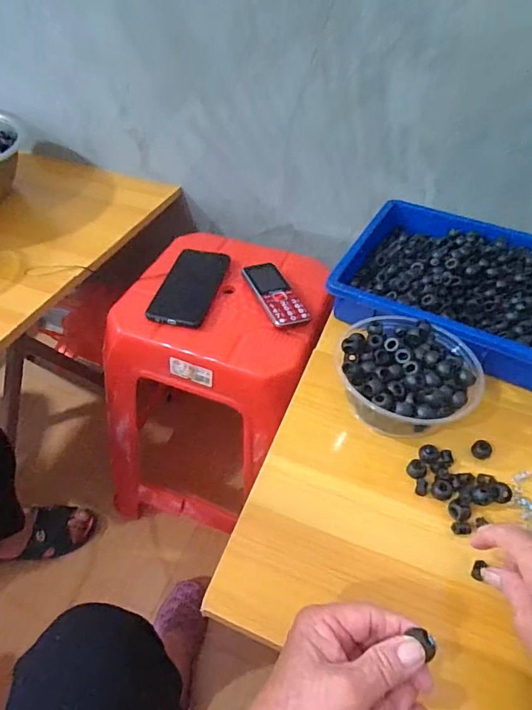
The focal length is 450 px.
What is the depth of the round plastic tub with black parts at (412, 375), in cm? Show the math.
Edges: (339, 375), (484, 375)
Physical size across the view: about 14.3 cm
Size in pixels = 484 - 339 = 145 px
Distance from the camera = focal length * physical size / size in pixels = 450 * 14.3 / 145 = 44.4 cm
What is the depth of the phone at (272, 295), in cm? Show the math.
Edges: (258, 264), (296, 326)
Physical size across the view: about 9.9 cm
Size in pixels = sqrt((296 - 258)^2 + (326 - 264)^2) = 73 px
Distance from the camera = focal length * physical size / size in pixels = 450 * 9.9 / 73 = 61.0 cm
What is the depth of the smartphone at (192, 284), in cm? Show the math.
Edges: (207, 251), (170, 325)
Physical size across the view: about 11.5 cm
Size in pixels = sqrt((207 - 170)^2 + (325 - 251)^2) = 83 px
Distance from the camera = focal length * physical size / size in pixels = 450 * 11.5 / 83 = 62.3 cm
